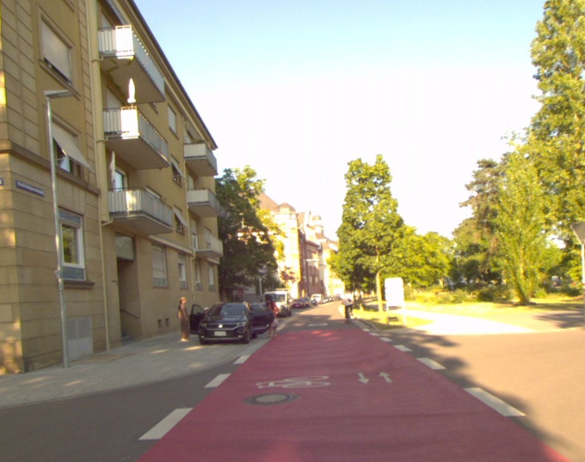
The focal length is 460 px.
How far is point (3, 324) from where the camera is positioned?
430 inches

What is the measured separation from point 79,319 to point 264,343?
21.6 feet

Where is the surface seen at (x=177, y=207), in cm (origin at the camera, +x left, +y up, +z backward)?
(648, 122, -2691)

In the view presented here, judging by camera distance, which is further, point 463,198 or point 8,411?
point 463,198

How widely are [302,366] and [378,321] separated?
1347 centimetres

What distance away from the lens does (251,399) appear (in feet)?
23.7

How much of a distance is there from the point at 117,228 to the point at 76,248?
8.20 ft

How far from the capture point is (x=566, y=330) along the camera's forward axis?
556 inches

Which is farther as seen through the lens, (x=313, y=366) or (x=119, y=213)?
(x=119, y=213)

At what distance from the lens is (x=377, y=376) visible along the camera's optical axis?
319 inches

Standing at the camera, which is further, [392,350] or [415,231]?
[415,231]

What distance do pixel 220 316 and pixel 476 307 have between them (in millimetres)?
15710

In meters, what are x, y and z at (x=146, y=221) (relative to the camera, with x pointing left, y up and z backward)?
(5.23, 0.26, -16.94)

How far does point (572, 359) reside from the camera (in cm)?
856

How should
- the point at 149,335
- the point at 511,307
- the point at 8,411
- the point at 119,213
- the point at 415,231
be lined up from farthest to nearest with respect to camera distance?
the point at 415,231 → the point at 511,307 → the point at 149,335 → the point at 119,213 → the point at 8,411

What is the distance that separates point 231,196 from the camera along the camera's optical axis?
3856cm

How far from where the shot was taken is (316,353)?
1191cm

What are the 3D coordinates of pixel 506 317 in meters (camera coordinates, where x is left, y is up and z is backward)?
(-8.91, -3.61, -18.67)

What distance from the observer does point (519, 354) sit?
9.49 metres

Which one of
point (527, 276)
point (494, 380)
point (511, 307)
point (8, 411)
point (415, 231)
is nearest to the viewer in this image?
point (494, 380)

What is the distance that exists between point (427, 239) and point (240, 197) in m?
30.6

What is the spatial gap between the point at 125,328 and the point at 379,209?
15.5m

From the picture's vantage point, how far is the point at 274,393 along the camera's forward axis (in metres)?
7.53
